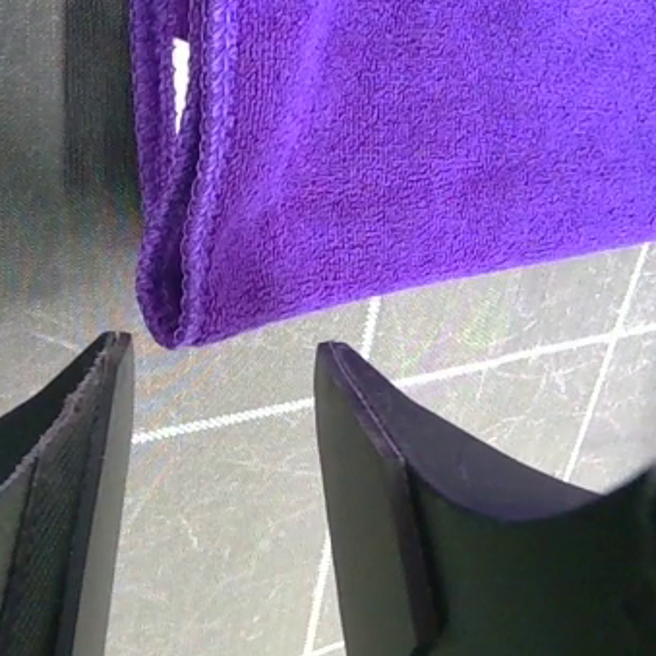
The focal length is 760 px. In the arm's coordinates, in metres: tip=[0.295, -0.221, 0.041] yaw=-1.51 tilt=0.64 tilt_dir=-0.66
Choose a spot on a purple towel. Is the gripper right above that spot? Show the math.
Purple towel: pixel (498, 29)
Where the gripper would land: (218, 350)
Error right in the image ≈ 0.072 m
Error up in the image ≈ 0.057 m
Image right, in the arm's axes = (cos(yaw), sin(yaw)) = (cos(-1.51), sin(-1.51)) = (0.061, -0.998)
Image up, in the arm's axes = (-sin(yaw), cos(yaw)) = (0.998, 0.061)
Move = error right × image right + error up × image up = 0.072 × (0.061, -0.998) + 0.057 × (0.998, 0.061) = (0.061, -0.068) m
New position = tip + move = (0.295, -0.221) + (0.061, -0.068) = (0.356, -0.289) m
Distance to move = √(0.061² + (-0.068)²) = 0.091 m
Lined up (within 0.02 m)? 0.091 ≥ 0.02, so no
